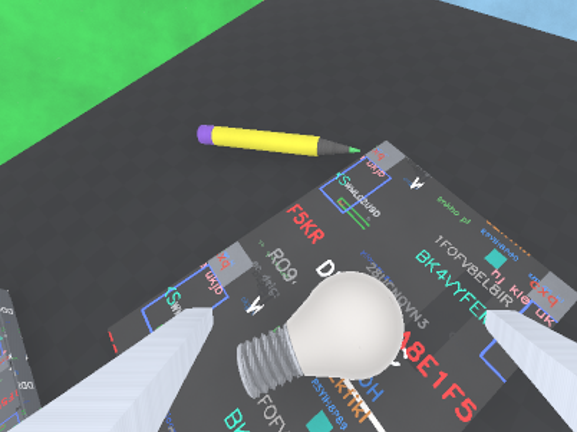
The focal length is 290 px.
gripper has to go left to reach the marker located at (270, 141)? Write 1 for yes and 0 for no.
1
Approach-axis distance from fingertips to the marker located at (270, 141), please. I need it in millimetres.
181
I need to know whether the bulb located at (327, 336) is less than 20 mm from the hand's fingertips. Write 1 for yes and 0 for no.
0
Relative to the TCP, is the spot at (104, 340) off to the right? Write 1 for yes and 0 for no.
0
To reach the spot at (574, 95), how far do I go left or right, up or down, forward or back (millimetres)? Positive means right and up and forward.
240, 104, 217
The gripper needs to line up with the spot at (564, 237); what side-to-side move does that take (millimetres)? Count right as positive.
171
how much further does the gripper need to advance to be level with the book located at (338, 415)
I need it in millimetres.
48
